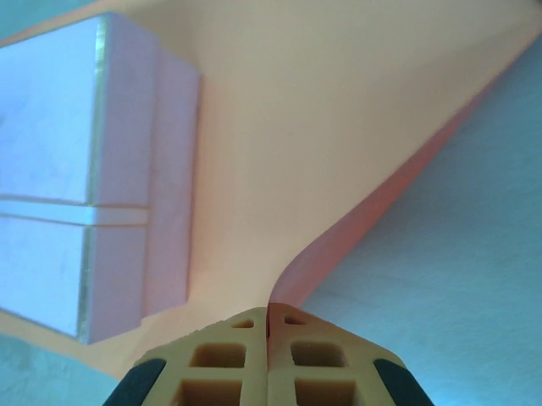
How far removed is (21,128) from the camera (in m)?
0.174

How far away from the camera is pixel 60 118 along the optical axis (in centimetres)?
15.8

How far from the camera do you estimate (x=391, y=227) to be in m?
0.153

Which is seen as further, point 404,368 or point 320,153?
point 320,153

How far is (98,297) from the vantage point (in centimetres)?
14.9

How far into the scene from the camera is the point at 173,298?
0.195 meters

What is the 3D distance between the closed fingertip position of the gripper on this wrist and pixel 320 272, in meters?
0.078

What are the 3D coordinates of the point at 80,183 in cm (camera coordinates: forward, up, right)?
(14.9, 0.8, -8.5)

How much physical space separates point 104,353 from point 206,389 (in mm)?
222

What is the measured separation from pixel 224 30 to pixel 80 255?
0.494 feet

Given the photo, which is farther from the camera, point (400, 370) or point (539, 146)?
point (539, 146)

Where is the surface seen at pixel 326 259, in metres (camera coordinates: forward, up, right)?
(0.167, -0.029, 0.029)

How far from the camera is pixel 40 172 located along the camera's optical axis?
16.4cm

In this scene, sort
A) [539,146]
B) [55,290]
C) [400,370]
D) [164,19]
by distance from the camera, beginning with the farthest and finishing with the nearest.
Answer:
1. [164,19]
2. [55,290]
3. [539,146]
4. [400,370]

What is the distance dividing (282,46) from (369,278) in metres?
0.132

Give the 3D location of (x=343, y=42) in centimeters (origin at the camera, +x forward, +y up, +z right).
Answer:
(16.7, 8.0, 3.8)

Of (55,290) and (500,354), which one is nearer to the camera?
(500,354)

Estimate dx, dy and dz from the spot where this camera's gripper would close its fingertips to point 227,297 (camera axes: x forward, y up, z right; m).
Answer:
(0.099, -0.022, -0.025)

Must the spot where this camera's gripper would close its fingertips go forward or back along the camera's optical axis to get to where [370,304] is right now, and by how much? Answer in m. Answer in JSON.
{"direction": "forward", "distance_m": 0.062}

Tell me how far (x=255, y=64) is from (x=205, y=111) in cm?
4.2

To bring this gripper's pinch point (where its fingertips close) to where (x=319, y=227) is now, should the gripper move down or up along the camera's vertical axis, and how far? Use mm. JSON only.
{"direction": "up", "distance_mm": 21}

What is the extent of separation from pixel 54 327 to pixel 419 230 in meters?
0.173

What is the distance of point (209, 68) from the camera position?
0.677ft

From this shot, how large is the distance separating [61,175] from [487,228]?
0.190 meters

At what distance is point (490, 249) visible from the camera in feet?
0.443

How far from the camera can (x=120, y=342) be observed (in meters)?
0.233

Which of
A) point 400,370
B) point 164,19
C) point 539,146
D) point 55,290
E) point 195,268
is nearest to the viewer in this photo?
point 400,370
